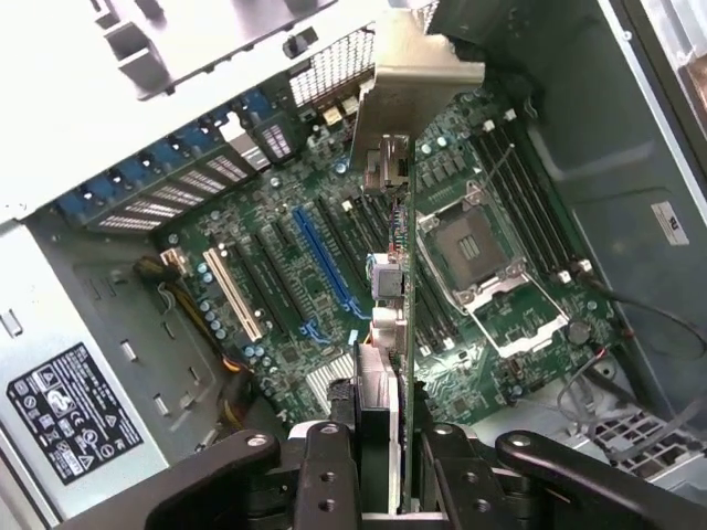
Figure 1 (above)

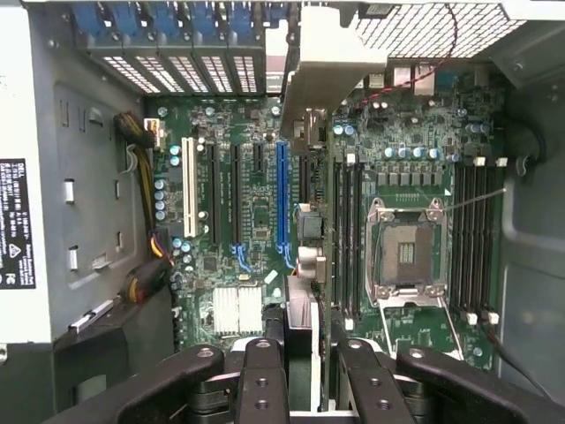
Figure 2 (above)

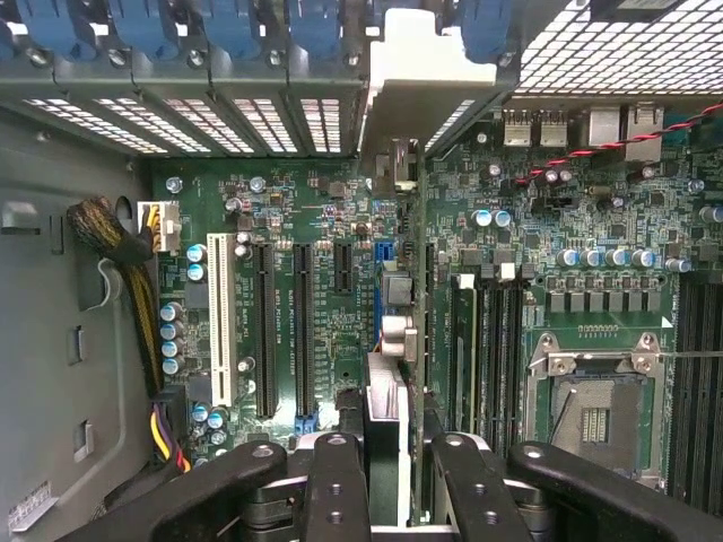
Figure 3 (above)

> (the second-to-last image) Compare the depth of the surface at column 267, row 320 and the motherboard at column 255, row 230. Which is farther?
I think the motherboard at column 255, row 230.
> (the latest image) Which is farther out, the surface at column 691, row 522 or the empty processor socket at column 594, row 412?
It's the empty processor socket at column 594, row 412.
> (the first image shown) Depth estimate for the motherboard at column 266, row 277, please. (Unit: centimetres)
About 37.7 centimeters.
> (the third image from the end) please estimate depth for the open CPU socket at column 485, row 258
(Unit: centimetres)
Looks like 38.0 centimeters.
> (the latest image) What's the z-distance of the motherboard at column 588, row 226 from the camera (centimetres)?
About 23.2 centimeters.
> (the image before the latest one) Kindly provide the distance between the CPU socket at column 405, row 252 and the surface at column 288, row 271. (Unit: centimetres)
~11.1 centimeters
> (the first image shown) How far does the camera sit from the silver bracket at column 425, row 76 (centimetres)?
Around 9.5 centimeters.
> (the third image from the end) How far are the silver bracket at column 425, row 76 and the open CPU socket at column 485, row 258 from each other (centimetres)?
The distance is about 30.4 centimeters.
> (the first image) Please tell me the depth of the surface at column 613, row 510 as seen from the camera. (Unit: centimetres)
That's 8.0 centimeters.
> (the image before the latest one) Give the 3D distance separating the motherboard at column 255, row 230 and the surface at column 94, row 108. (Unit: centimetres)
It's about 15.9 centimeters.
